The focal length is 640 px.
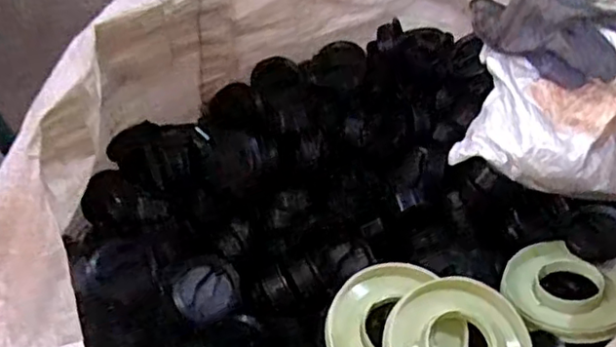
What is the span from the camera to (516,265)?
2.184 feet

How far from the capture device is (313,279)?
646 millimetres

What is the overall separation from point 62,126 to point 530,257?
0.48 metres

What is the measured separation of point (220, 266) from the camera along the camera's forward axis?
670mm

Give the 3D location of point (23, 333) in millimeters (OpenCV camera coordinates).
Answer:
(-242, 137, 551)

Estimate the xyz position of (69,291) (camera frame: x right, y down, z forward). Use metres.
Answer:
(-0.215, 0.107, 0.583)

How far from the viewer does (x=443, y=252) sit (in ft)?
2.26

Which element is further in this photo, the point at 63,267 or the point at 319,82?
the point at 319,82

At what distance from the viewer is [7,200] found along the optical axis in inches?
20.31

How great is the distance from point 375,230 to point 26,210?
1.153 ft

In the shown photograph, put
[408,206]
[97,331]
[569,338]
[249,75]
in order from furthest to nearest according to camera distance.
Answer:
[249,75], [408,206], [97,331], [569,338]

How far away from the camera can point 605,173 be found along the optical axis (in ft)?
2.19

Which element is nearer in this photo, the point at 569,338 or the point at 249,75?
the point at 569,338

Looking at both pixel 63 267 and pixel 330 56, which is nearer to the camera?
pixel 63 267

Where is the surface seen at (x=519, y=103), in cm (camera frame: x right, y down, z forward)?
(22.1, -7.3, 66.1)

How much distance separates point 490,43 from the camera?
2.321 ft

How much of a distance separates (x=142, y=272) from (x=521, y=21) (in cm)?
48.0

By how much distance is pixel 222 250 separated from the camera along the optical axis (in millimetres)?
675

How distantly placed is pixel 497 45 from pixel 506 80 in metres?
0.05

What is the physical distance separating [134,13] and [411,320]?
371 mm

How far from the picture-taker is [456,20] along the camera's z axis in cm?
84.2

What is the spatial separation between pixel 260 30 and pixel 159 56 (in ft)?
0.39

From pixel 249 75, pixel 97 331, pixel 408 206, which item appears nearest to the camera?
pixel 97 331
